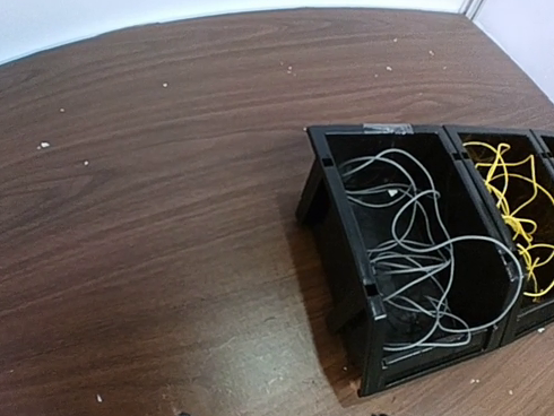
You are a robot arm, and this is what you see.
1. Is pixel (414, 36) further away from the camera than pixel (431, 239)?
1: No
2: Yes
2
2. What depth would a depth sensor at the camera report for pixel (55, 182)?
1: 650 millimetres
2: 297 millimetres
2
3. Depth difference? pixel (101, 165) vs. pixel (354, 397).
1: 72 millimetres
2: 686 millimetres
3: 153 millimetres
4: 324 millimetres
1
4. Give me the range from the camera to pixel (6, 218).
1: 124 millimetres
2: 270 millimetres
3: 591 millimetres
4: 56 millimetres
2
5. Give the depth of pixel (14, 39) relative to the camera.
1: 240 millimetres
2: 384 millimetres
2
